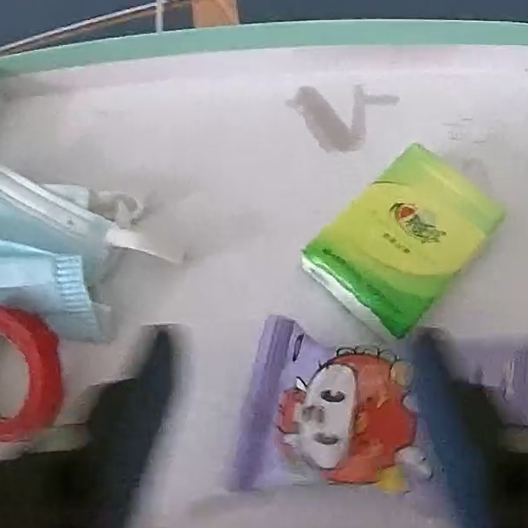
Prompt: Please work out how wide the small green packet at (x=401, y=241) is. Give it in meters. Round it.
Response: 0.05 meters.

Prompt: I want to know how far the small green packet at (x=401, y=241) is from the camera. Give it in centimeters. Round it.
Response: 18 centimeters.

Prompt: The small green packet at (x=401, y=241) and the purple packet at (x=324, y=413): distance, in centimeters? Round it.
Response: 6 centimeters.

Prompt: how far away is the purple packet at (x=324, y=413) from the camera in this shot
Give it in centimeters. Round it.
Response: 15 centimeters.

